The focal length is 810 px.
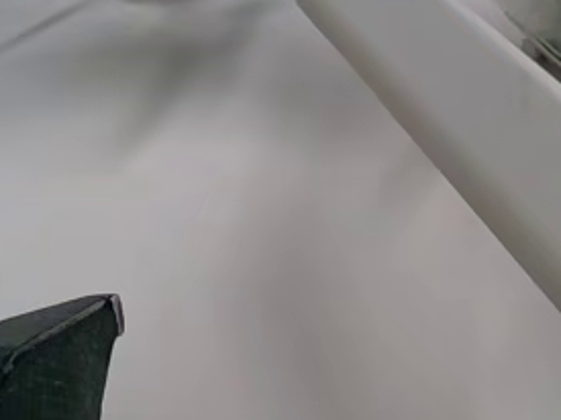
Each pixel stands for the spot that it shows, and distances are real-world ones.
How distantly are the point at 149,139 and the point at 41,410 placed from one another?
8.91 inches

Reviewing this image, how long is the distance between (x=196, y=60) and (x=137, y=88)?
33 millimetres

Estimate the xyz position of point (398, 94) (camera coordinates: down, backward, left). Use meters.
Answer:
(-0.018, -0.125, -0.019)

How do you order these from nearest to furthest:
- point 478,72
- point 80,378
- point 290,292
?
point 80,378
point 478,72
point 290,292

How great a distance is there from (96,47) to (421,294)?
201mm

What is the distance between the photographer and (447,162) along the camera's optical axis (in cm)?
11.6

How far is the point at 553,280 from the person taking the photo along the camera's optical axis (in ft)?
0.316

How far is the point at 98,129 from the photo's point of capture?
0.306 metres

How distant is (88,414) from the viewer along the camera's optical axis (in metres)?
0.093

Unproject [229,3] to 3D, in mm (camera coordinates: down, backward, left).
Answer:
(-99, -397, 23)

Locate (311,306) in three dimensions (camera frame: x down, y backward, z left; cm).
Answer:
(2.7, -22.3, -0.9)

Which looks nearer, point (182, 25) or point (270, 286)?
point (270, 286)

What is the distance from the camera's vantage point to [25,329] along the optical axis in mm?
84

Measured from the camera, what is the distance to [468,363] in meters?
0.203

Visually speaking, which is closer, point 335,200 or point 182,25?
point 335,200

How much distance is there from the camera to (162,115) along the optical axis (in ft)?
1.028

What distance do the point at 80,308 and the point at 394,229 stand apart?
0.171 meters

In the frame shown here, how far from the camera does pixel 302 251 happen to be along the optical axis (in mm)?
244

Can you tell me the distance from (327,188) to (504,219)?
169mm

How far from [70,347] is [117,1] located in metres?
0.332

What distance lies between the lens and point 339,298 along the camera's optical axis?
22.6cm

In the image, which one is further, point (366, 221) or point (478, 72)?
point (366, 221)

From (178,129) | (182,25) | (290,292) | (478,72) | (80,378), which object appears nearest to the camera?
(80,378)
